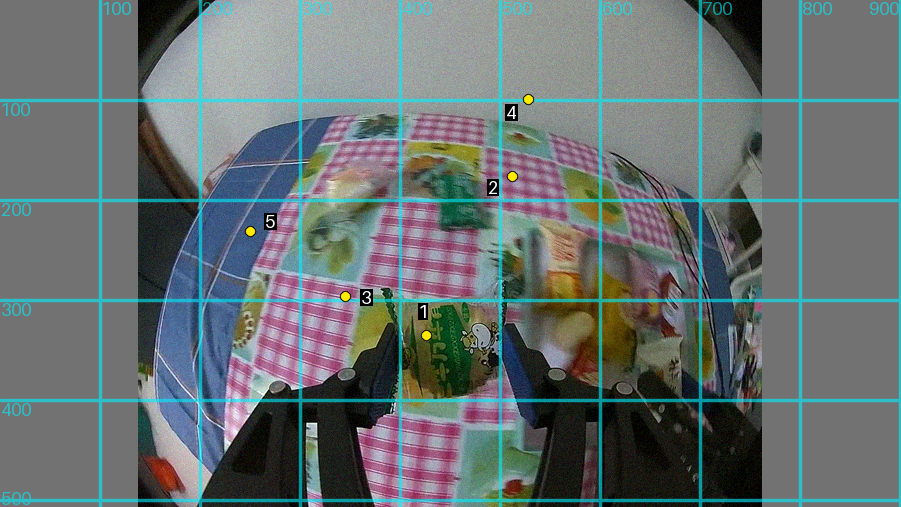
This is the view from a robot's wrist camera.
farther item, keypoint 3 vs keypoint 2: Keypoint 2.
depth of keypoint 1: 10.5 centimetres.
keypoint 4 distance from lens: 33.8 centimetres.
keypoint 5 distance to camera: 27.0 centimetres.
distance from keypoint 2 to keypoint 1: 28.6 centimetres.
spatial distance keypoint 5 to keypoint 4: 51.5 centimetres.
